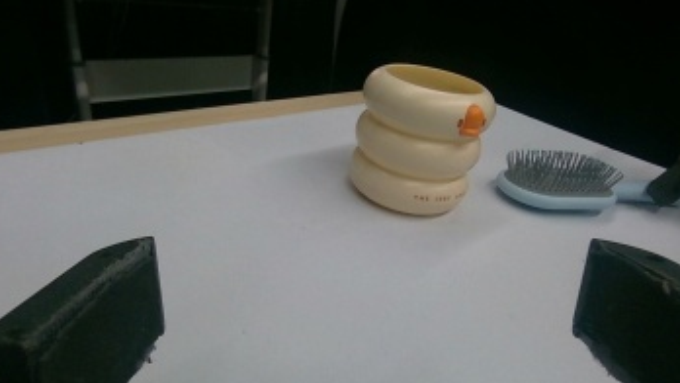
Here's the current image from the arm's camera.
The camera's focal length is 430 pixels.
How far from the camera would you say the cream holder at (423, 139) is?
12.1 inches
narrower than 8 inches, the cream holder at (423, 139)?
yes
